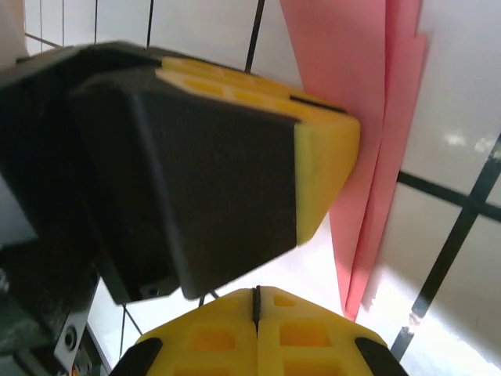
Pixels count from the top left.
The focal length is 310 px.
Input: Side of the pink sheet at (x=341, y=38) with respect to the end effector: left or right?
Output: right
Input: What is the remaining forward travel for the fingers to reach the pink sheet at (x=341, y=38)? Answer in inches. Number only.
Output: 2.0
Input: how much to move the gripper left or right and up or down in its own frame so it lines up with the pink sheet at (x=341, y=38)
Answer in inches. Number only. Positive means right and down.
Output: 1.2, -2.8
